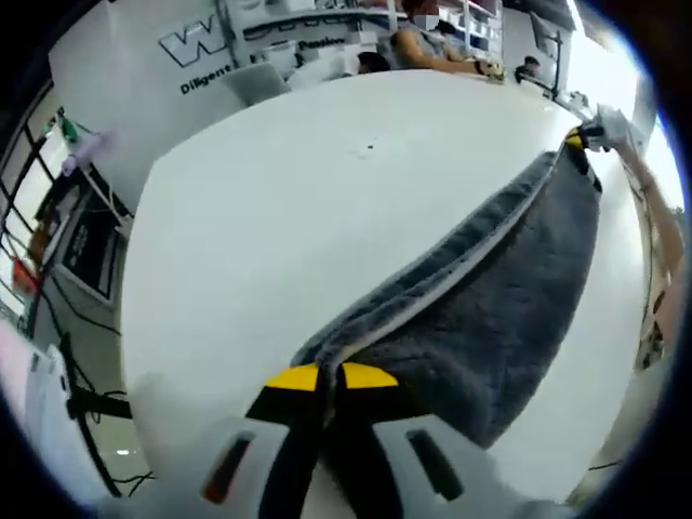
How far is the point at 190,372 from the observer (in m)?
0.18

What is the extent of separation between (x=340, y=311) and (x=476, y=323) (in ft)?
0.39

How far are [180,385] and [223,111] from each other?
2.48 meters

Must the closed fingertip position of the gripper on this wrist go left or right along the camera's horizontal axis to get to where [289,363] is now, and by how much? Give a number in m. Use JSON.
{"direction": "left", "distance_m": 0.039}

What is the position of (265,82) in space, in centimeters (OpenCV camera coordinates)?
(-36.3, -87.9, 83.9)

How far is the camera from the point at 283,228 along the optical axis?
261 mm

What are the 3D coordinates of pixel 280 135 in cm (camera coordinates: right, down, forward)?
(-12.1, -25.9, 41.8)

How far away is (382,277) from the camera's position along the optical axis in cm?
21.0

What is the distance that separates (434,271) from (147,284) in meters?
0.37

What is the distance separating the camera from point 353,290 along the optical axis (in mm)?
207

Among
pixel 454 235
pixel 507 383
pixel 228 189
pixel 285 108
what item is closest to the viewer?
pixel 507 383

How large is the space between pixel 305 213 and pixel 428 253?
0.498ft

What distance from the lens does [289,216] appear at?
27.1 centimetres

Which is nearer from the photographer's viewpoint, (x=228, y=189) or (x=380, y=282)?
(x=380, y=282)

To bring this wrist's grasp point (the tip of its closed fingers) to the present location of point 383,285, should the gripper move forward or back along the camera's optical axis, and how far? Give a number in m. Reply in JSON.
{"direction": "forward", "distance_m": 0.065}

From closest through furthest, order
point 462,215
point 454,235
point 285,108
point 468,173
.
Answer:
point 454,235 < point 462,215 < point 468,173 < point 285,108

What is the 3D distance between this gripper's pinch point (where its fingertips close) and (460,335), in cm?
10.3

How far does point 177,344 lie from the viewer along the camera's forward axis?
0.19m

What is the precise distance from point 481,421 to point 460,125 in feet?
1.65

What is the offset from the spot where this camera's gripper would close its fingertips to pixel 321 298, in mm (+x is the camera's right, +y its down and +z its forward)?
(-13, -13, 82)

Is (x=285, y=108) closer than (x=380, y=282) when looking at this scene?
No

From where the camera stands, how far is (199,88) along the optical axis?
1411 millimetres

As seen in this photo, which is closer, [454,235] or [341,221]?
[454,235]

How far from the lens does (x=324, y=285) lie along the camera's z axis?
213 millimetres

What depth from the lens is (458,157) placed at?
305 millimetres

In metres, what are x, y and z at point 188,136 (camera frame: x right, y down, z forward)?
(-1.503, -1.225, 1.670)

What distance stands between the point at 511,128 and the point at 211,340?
2.375 feet
